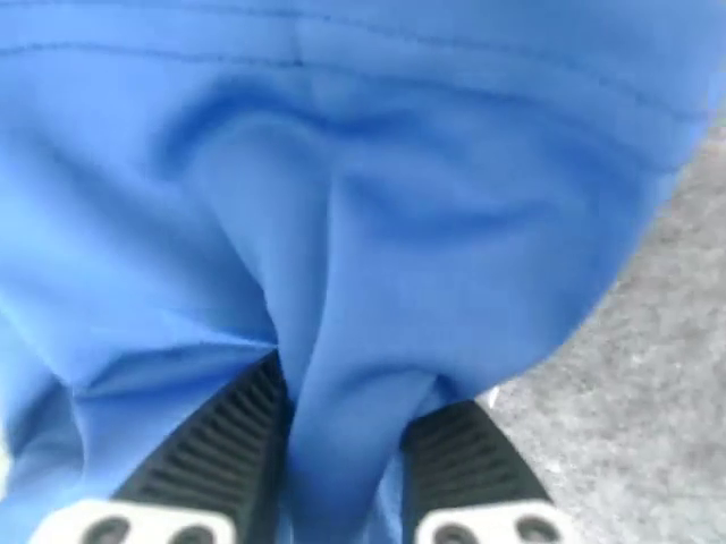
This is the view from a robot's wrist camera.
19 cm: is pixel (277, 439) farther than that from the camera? No.
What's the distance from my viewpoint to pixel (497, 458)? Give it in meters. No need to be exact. 0.09 m.
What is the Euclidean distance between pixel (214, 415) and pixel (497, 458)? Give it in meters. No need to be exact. 0.05 m.
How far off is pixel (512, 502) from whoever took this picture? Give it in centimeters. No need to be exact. 8 cm.
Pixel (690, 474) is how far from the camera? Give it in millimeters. 131 mm.
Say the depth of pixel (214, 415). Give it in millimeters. 98 mm.
